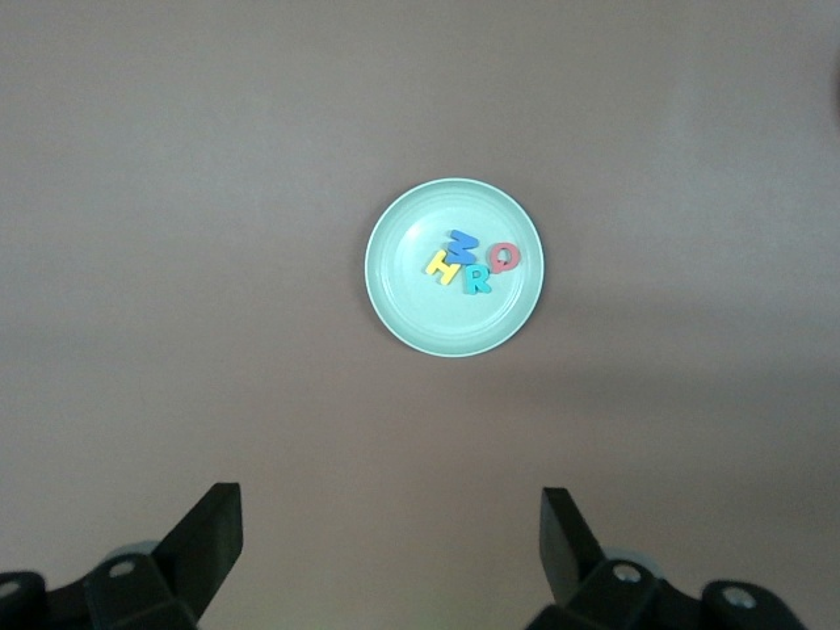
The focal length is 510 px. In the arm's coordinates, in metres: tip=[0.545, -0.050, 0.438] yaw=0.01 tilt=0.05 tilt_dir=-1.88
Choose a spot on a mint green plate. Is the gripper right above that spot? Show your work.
Mint green plate: at (441, 320)
Going straight down, the gripper lands at: (421, 322)
Offset right in the picture ≈ 0.023 m
Offset up in the picture ≈ 0.002 m
Picture right, in the arm's axes = (cos(yaw), sin(yaw)) = (cos(0.01), sin(0.01)) = (1.000, 0.010)
Picture up, in the arm's axes = (-sin(yaw), cos(yaw)) = (-0.010, 1.000)
Move = offset right · picture right + offset up · picture up = 0.023 · (1.000, 0.010) + 0.002 · (-0.010, 1.000) = (0.023, 0.002) m
New position = tip + move = (0.545, -0.050) + (0.023, 0.002) = (0.568, -0.048) m
Distance to move = √(0.023² + 0.002²) = 0.023 m
Lined up (within 0.02 m)? 0.023 ≥ 0.02, so no
